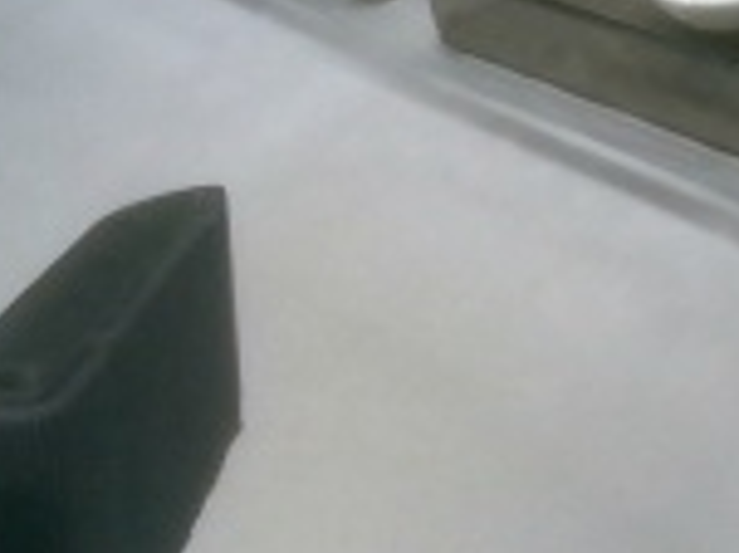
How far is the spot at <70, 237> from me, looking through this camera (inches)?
12.1 inches
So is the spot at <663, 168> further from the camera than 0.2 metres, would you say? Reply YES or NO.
YES
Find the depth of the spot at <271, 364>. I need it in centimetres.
25.5 centimetres
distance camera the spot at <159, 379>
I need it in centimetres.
8.2 centimetres
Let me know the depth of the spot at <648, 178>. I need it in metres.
0.264 metres
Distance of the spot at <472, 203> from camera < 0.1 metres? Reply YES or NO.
NO
